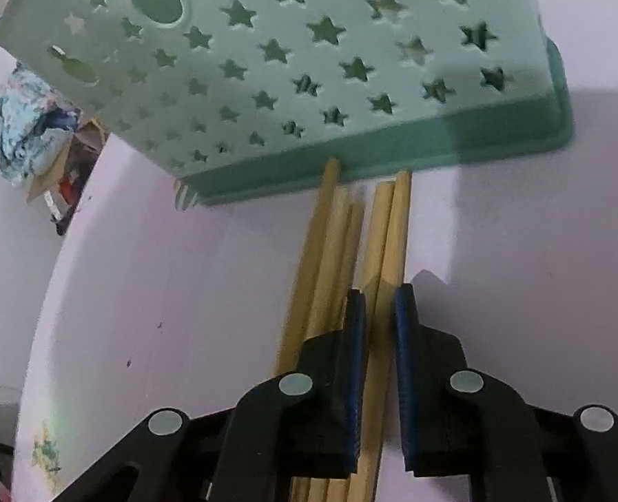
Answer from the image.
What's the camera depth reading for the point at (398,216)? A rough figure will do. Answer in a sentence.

Its depth is about 141 mm.

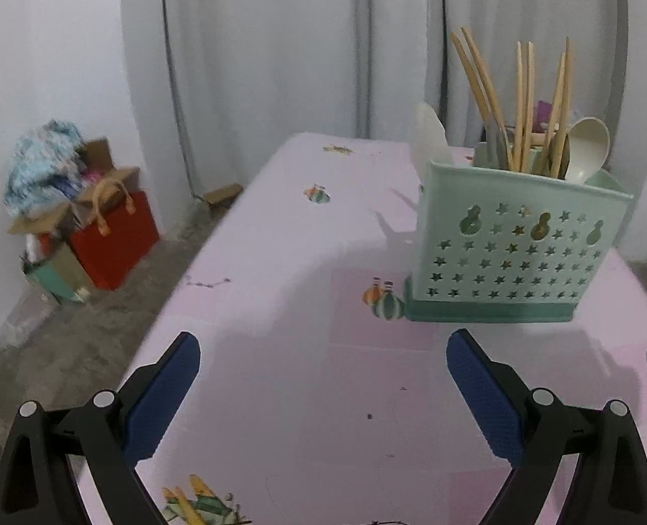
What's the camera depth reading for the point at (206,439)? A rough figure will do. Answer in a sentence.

Its depth is about 182 mm.

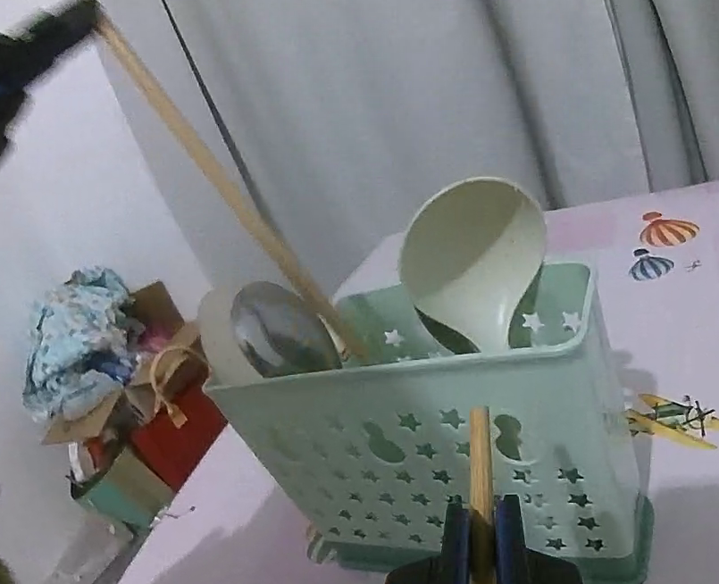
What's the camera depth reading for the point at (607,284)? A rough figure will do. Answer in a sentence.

Its depth is about 443 mm.

